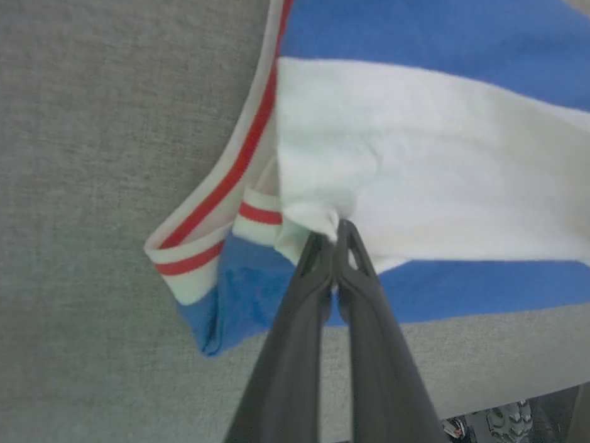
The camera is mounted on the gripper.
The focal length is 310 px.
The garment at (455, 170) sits 131 millimetres from the camera.
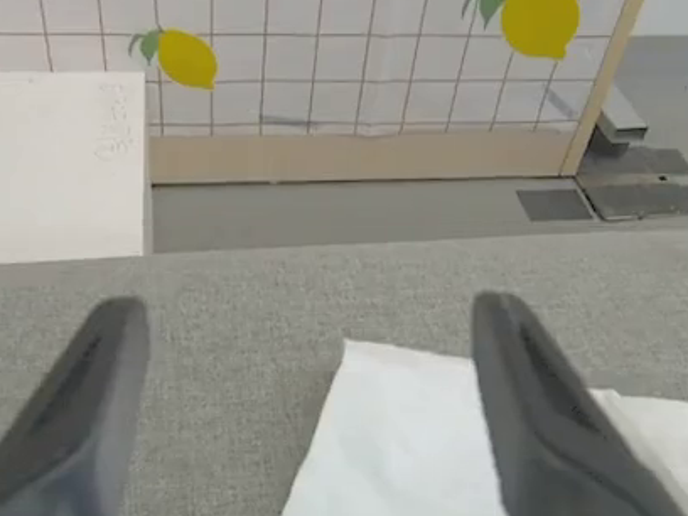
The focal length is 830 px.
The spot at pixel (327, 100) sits 829 millimetres from the camera.
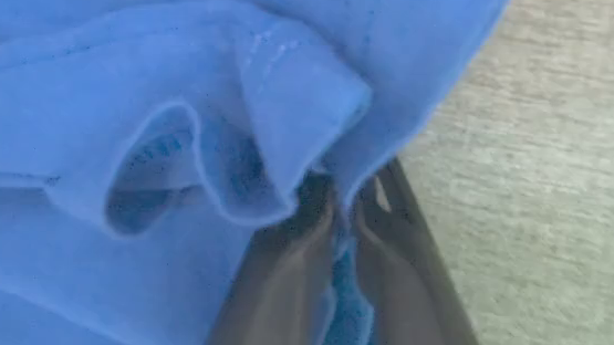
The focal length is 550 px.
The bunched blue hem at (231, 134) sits 92 millimetres from the camera.
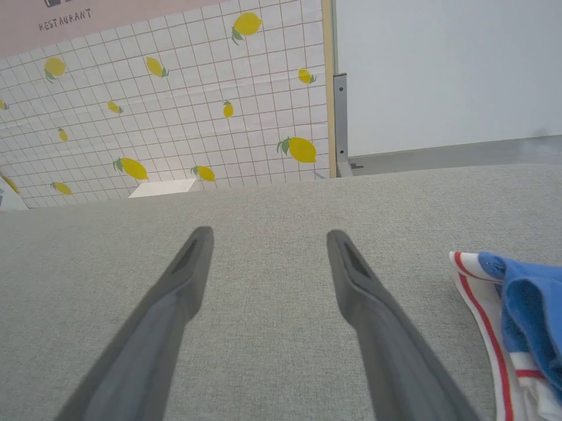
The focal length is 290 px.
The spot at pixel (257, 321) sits 233 millimetres from the camera.
